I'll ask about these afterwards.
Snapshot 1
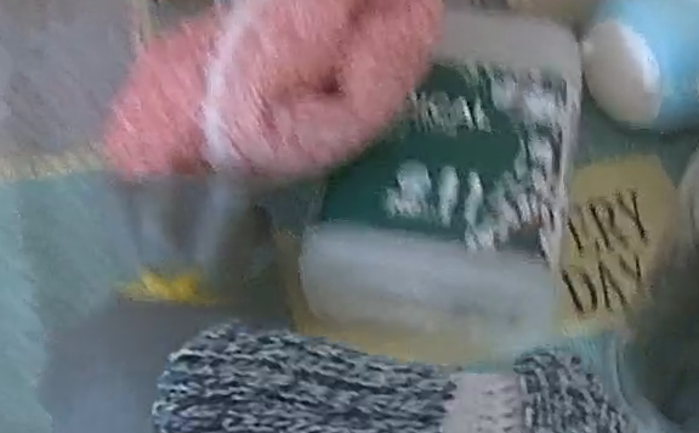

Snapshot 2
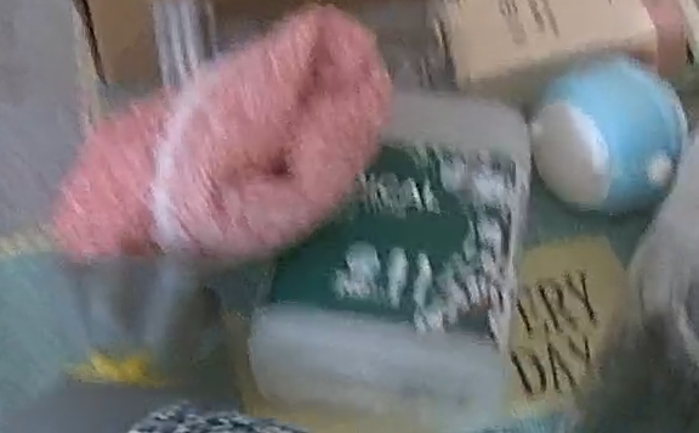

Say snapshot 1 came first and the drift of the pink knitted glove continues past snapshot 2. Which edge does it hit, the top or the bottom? the bottom
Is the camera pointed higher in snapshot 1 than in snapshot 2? no
